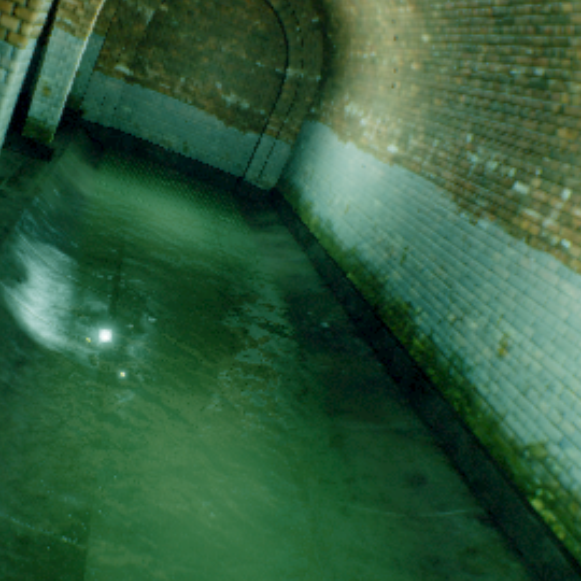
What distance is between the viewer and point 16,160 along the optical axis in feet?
29.7

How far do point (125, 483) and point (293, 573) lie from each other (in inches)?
48.6

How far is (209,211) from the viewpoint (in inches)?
529

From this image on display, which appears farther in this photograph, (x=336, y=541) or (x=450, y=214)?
(x=450, y=214)

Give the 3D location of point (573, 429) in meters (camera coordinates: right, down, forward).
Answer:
(1.92, 0.99, 5.41)

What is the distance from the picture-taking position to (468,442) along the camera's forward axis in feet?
20.4

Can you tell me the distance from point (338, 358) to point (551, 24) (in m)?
3.78

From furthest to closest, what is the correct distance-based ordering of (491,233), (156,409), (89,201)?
(89,201) → (491,233) → (156,409)

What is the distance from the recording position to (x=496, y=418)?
244 inches

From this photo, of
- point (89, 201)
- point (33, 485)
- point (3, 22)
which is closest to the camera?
point (33, 485)

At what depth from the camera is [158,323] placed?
7311 mm

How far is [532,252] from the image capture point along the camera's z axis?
21.4ft

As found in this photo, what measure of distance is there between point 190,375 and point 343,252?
4.55 m

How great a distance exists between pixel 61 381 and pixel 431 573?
2.92m

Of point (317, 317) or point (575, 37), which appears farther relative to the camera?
point (317, 317)

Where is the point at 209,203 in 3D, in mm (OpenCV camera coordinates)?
(-1726, -1765, 13956)

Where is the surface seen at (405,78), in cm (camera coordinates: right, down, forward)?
(149, -296, 1018)

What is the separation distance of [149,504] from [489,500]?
8.96 feet

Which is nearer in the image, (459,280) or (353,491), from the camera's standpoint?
(353,491)

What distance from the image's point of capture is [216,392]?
6.44 meters

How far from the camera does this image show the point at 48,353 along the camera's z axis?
525 cm

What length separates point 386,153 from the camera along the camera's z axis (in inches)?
405

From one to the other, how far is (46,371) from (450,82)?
6105 millimetres
